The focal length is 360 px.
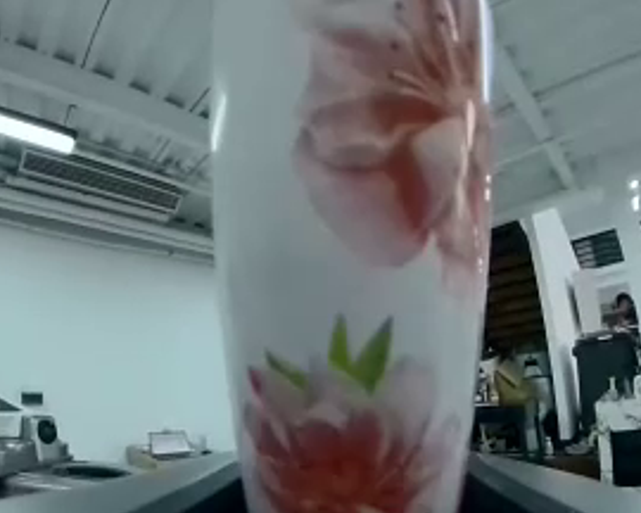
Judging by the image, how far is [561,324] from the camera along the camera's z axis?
3.146 m

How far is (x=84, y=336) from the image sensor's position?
299.8cm

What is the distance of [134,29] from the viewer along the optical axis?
5.387 ft

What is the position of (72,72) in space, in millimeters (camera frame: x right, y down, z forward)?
(-1432, -1057, 1775)

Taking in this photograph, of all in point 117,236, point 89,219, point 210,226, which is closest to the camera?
point 89,219

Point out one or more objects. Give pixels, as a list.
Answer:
- bottle [345,236]

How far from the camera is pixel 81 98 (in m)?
1.818

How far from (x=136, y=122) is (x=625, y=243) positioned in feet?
12.591

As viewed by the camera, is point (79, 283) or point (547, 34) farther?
point (79, 283)

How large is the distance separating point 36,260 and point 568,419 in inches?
200.74

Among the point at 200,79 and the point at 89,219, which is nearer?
the point at 200,79

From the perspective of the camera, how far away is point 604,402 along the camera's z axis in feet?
6.531

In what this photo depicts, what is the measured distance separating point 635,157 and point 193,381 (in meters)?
4.790

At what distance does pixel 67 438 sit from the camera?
260.0 centimetres

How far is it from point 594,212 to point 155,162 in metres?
8.904

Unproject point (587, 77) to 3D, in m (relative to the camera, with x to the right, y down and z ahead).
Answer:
(1.715, -1.230, 1.865)

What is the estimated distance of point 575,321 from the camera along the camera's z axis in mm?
3766

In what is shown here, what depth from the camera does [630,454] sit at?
173.7cm
